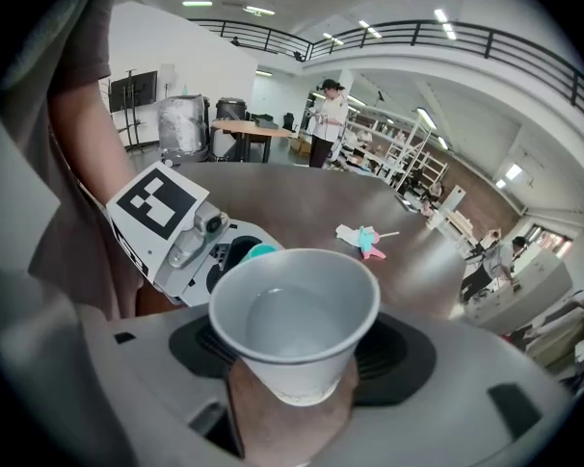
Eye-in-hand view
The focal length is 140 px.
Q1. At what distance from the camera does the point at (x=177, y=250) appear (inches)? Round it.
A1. 4 in

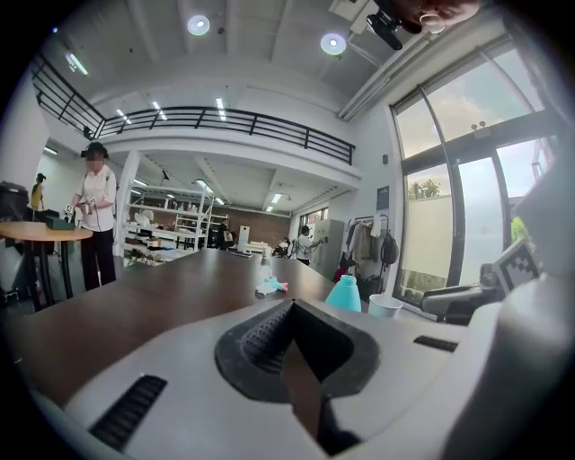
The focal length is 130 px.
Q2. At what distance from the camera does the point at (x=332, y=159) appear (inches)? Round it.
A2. 108 in

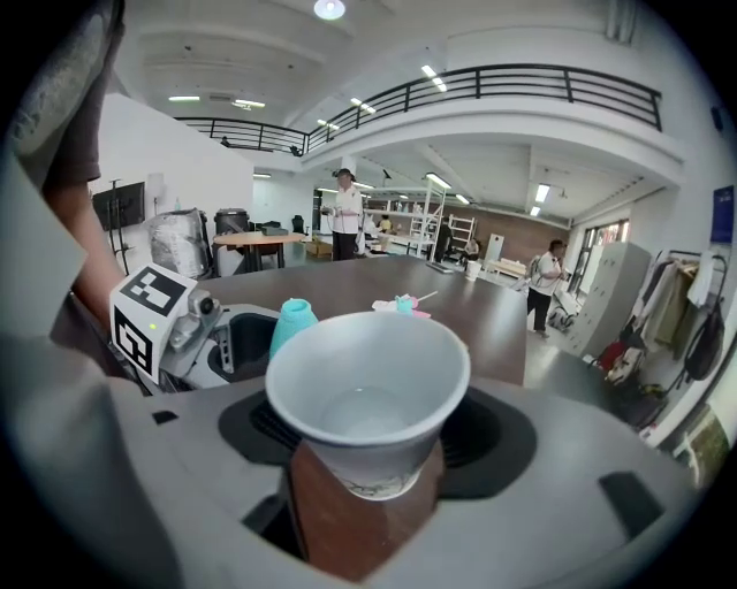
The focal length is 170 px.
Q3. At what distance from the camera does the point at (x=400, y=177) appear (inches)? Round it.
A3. 177 in

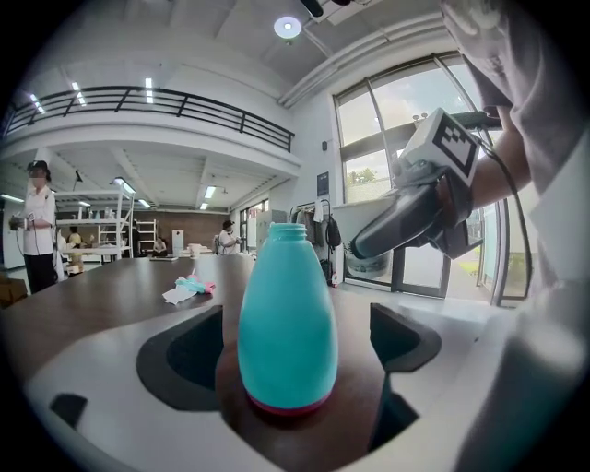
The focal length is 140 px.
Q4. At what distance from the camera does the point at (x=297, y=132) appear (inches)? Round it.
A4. 120 in

